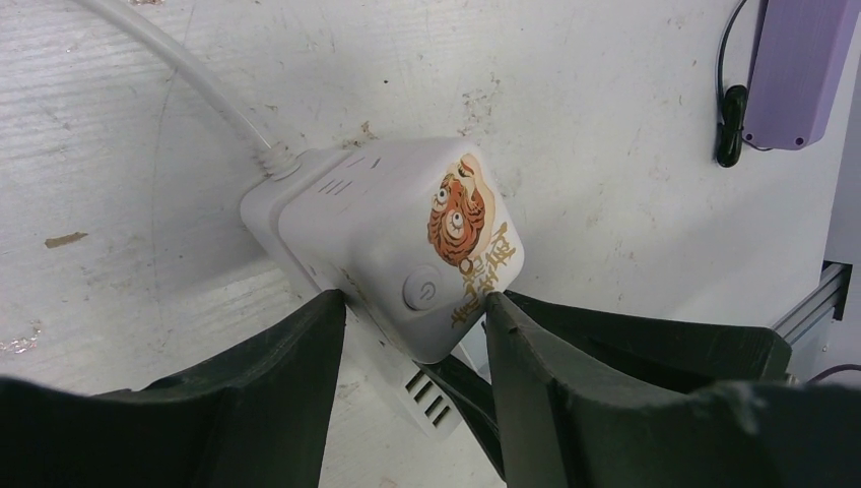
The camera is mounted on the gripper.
To help someone find the socket cube at (396, 234), should I tell them to look left of the purple power strip at (802, 71) in the image?
Answer: yes
If a depth map placed the socket cube at (396, 234) at the distance where the purple power strip at (802, 71) really is, would the mapped distance for the socket cube at (396, 234) be too low or too high?
Answer: too high
In a horizontally flipped copy of this photo, which side would the socket cube at (396, 234) be on compared with the purple power strip at (802, 71), right or left?
Answer: right
If the socket cube at (396, 234) were picked up and set down right beside the purple power strip at (802, 71), would it have moved mostly away from the camera or toward the camera?
Answer: away from the camera
